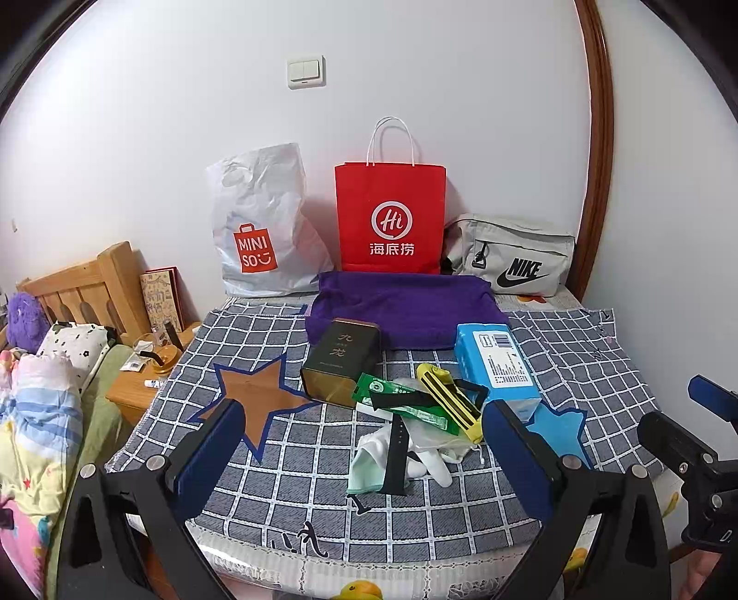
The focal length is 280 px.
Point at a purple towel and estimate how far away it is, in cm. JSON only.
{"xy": [416, 311], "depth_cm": 55.8}
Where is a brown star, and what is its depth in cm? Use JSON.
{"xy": [259, 390], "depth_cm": 39.4}
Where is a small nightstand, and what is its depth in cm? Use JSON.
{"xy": [129, 394], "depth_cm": 56.6}
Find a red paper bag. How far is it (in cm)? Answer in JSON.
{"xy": [390, 205], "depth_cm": 54.9}
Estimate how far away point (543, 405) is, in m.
0.355
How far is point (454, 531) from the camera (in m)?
0.227
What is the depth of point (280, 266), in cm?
54.8
